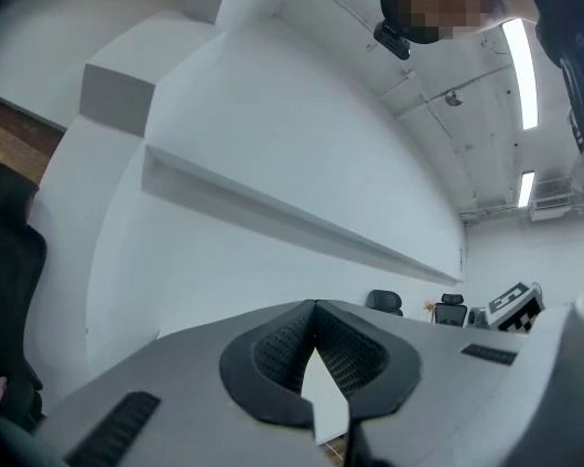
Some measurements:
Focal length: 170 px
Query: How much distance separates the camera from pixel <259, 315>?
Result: ~9.4 cm
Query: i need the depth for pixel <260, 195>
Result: ~77.5 cm
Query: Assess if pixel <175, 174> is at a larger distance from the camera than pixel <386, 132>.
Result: no
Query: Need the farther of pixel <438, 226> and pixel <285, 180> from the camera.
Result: pixel <438, 226>
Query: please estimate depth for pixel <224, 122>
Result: ~64.7 cm
